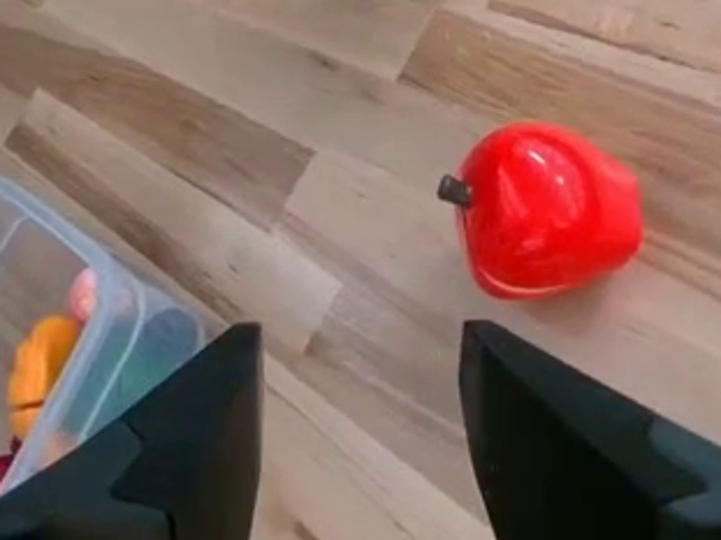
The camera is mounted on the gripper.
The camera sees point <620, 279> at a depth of 27.0 cm.
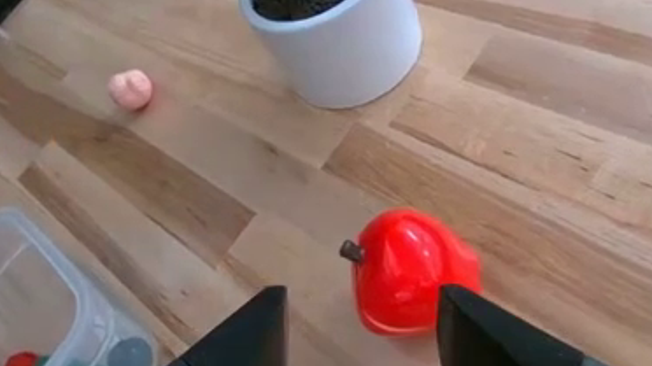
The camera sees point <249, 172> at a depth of 37.6 cm.
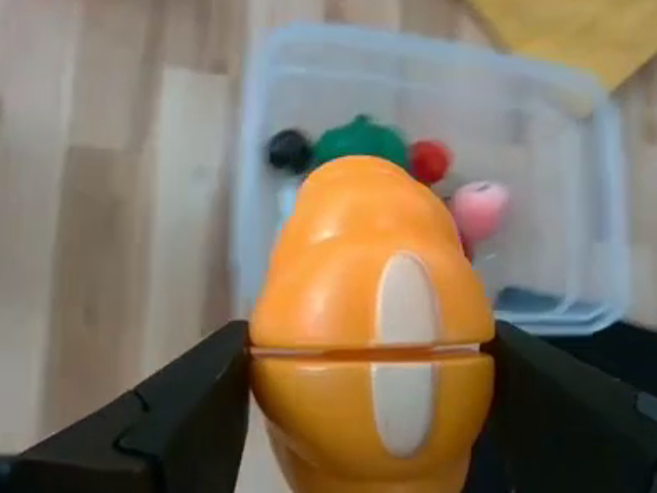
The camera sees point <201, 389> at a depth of 7.3 cm.
